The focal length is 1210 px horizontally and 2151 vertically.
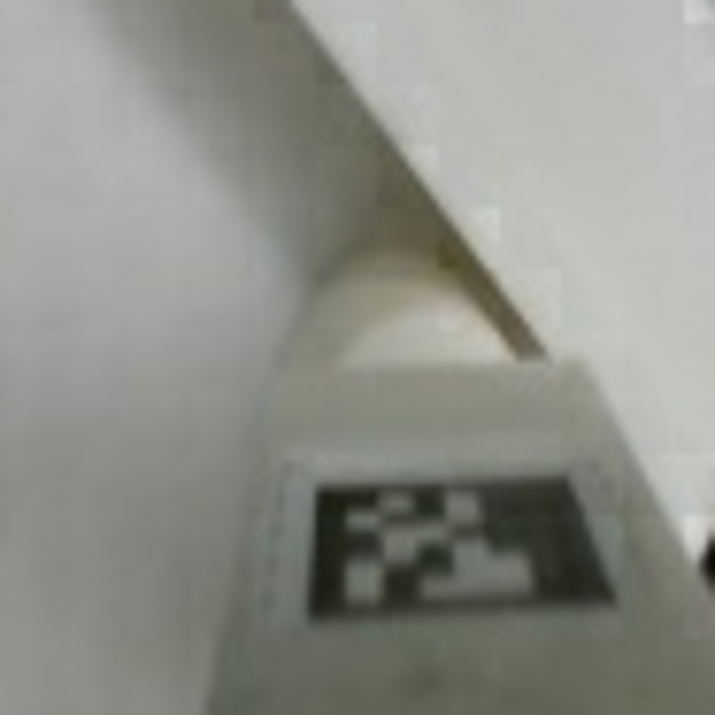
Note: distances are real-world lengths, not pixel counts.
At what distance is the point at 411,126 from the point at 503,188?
1.0 cm

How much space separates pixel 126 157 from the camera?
149 mm

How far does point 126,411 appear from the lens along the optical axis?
6.02 inches

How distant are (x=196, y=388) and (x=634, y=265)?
5.6 centimetres

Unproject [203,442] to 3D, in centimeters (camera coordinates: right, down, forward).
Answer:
(-1.9, 0.6, 15.4)

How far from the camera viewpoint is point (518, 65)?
125 mm

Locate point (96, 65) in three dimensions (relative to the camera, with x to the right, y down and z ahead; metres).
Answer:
(-0.031, -0.019, 0.148)

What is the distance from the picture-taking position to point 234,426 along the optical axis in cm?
15.4

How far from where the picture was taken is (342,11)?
123 mm

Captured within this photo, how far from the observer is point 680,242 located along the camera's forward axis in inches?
5.09

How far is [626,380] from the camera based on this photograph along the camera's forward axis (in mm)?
131

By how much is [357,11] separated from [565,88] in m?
0.022

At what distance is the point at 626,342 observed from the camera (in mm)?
130

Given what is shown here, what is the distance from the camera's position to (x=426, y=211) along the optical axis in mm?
153

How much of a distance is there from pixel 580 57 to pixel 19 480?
7.5 cm

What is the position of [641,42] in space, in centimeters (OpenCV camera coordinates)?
(2.9, -1.8, 12.6)
